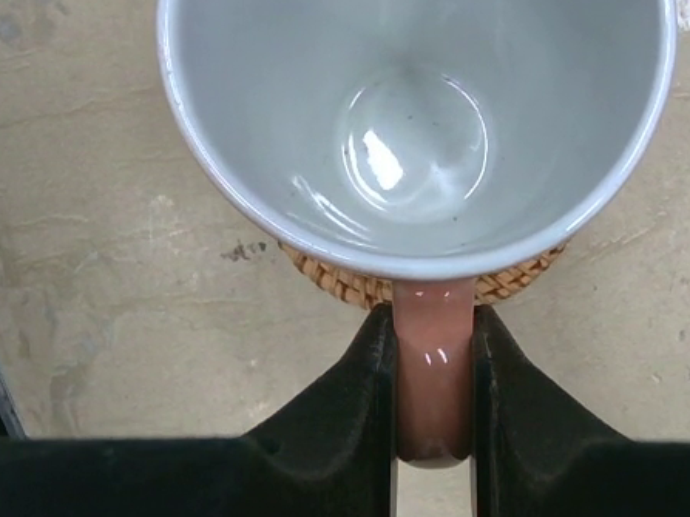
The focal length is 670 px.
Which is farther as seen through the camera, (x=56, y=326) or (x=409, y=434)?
(x=56, y=326)

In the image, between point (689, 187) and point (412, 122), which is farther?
point (689, 187)

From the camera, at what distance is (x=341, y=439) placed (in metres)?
0.078

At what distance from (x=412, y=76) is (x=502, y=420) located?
9.3cm

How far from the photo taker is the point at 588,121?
11.4cm

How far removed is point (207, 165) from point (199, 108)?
0.011 m

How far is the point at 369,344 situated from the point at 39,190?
6.36 inches

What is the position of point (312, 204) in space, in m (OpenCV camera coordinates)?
(-0.006, -0.011, 0.138)

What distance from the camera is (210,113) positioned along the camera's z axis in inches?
4.27

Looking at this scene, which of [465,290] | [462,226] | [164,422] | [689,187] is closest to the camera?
[465,290]

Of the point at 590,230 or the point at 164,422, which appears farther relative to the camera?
the point at 164,422

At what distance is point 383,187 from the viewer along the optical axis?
0.152 m

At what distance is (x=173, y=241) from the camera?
22.6 centimetres

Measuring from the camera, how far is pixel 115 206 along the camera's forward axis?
0.229 meters

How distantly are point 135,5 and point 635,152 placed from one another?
0.600ft

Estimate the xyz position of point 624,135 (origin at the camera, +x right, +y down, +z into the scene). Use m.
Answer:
(0.044, -0.020, 0.101)

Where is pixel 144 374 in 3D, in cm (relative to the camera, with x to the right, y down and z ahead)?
(-6.4, 3.7, 22.9)

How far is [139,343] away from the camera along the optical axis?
229 mm

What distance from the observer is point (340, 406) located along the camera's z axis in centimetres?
8.8

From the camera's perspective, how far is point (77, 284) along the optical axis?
0.231 meters

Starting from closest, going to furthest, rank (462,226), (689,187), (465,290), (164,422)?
(465,290) → (462,226) → (689,187) → (164,422)

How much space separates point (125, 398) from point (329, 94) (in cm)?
13.5

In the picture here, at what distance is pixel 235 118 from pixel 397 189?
0.156 feet
